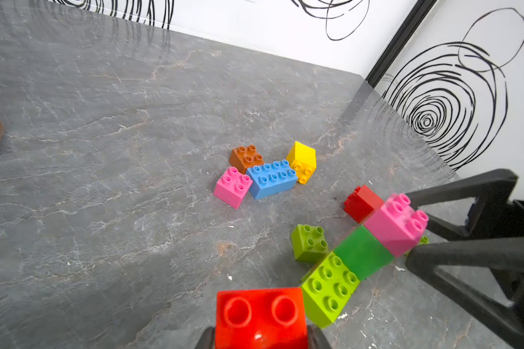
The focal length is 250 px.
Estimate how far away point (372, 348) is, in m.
0.239
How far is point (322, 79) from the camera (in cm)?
62.2
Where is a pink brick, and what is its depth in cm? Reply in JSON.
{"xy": [395, 225], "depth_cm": 16.8}
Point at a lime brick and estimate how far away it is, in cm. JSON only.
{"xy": [329, 284], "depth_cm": 19.1}
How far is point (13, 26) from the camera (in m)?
0.309
